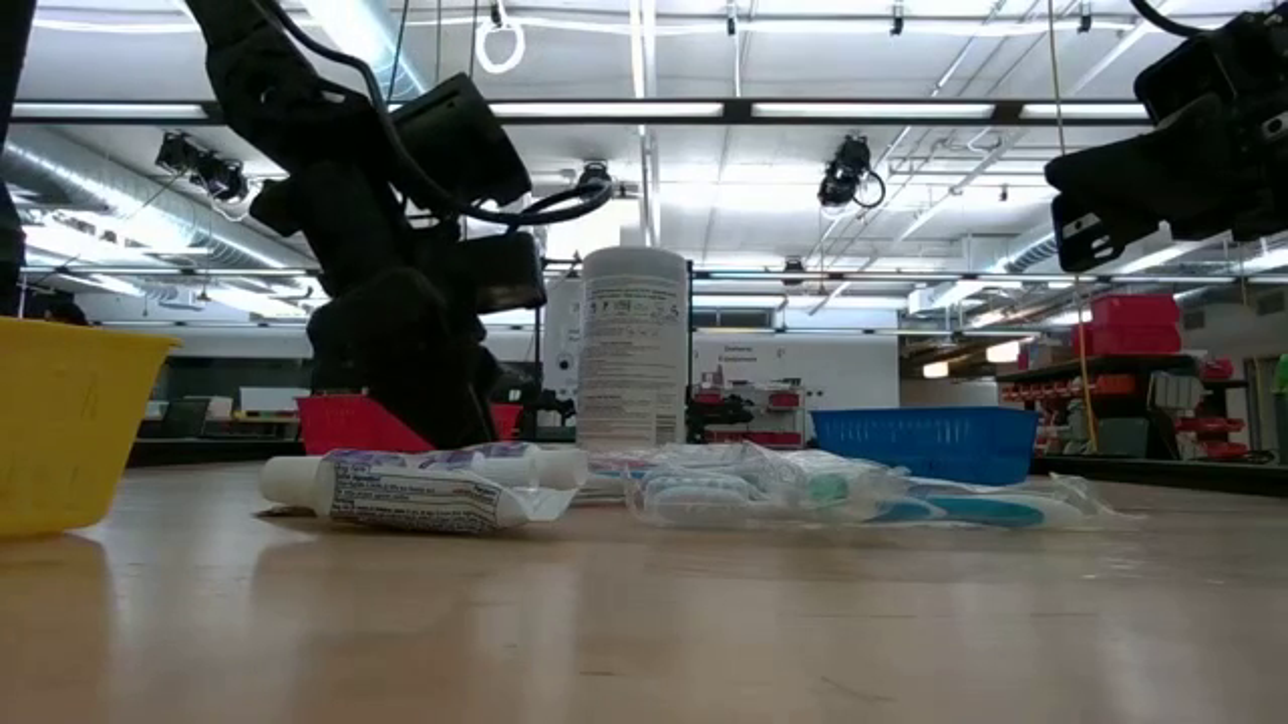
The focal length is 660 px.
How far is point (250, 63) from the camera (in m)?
0.357
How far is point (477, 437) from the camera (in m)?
0.344
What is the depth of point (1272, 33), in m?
0.338
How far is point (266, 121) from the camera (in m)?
0.357
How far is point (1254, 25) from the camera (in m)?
0.343
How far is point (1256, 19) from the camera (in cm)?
34.5
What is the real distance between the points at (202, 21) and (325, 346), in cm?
24.7
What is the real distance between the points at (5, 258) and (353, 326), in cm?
29.5
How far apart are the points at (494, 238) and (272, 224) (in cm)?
13.8
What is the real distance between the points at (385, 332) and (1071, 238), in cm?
44.3
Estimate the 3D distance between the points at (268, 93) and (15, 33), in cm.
19.9
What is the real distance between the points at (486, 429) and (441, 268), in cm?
9.1
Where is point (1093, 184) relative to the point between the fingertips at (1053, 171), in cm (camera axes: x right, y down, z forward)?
1.6, 0.9, -0.9
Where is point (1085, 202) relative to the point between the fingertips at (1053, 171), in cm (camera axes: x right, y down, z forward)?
2.2, 1.5, 0.7
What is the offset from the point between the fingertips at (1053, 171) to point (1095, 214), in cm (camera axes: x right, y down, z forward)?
3.3, 2.0, 1.4
